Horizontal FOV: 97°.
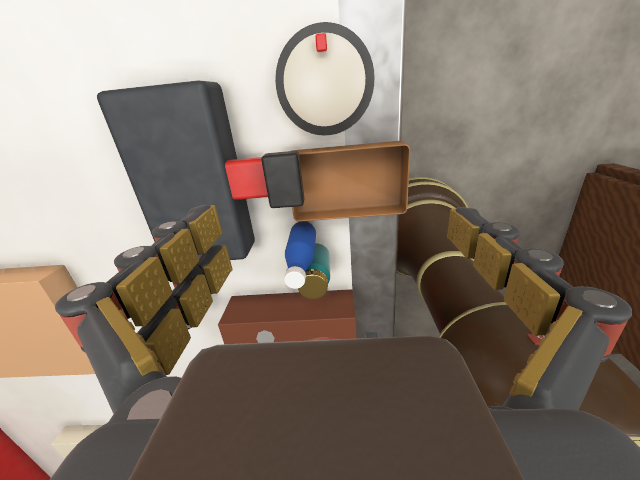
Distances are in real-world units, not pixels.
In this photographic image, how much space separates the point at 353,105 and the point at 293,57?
4.58 inches

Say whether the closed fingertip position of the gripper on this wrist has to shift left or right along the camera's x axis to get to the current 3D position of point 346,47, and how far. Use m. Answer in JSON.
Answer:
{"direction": "right", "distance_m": 0.032}

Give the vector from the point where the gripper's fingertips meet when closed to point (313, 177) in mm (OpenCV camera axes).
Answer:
(-21, -118, 393)

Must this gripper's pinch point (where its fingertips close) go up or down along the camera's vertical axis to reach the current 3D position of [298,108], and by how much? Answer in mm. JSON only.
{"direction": "up", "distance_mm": 211}

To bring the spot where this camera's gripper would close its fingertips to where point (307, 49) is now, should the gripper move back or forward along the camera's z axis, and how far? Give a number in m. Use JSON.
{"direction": "forward", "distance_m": 0.259}

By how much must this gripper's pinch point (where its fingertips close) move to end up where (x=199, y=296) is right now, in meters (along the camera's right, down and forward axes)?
(-0.067, 0.033, -0.029)

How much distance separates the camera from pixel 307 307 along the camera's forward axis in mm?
641

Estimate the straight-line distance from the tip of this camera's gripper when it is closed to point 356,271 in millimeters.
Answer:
525

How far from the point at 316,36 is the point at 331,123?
0.122 metres

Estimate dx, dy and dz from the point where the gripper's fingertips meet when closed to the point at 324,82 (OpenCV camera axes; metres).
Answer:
(-0.001, -0.241, 0.277)

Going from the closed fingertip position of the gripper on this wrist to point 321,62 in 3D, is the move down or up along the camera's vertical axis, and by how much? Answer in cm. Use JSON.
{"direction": "up", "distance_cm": 26.6}

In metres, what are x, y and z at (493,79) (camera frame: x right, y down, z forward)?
(0.788, -0.729, 1.290)

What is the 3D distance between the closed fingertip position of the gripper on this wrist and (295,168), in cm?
31.3

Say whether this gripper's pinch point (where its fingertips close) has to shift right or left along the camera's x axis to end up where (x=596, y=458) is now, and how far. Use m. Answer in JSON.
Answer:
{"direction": "right", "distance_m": 0.029}

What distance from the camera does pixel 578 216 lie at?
60.33 inches

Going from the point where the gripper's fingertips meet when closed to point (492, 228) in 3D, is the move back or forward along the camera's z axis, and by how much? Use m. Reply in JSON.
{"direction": "back", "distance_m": 0.037}

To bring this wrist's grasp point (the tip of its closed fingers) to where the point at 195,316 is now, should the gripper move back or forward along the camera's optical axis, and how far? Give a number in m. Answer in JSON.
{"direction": "back", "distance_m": 0.033}

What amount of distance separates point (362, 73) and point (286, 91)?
123 mm

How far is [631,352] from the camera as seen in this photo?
51.05 inches

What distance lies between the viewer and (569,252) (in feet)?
5.278
